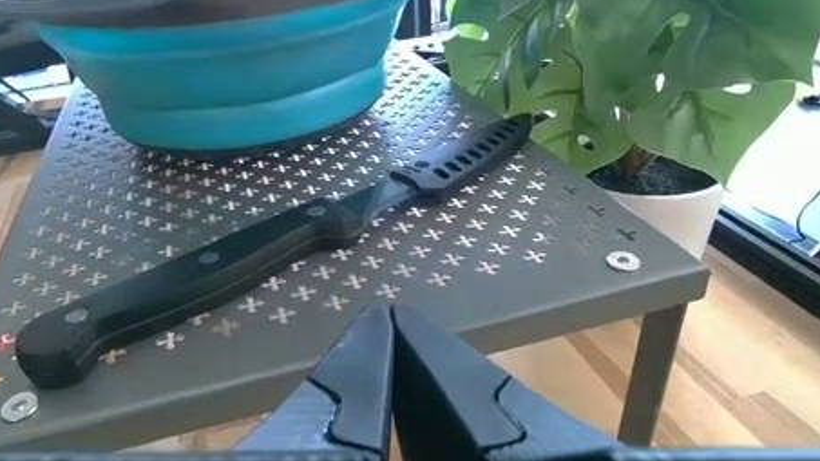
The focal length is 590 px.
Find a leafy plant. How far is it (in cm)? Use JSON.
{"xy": [641, 24], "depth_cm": 23.1}
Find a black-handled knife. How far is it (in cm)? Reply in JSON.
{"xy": [203, 279], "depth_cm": 16.9}
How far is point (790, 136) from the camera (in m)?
2.35
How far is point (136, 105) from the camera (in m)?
0.24
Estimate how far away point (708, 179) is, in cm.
31.1
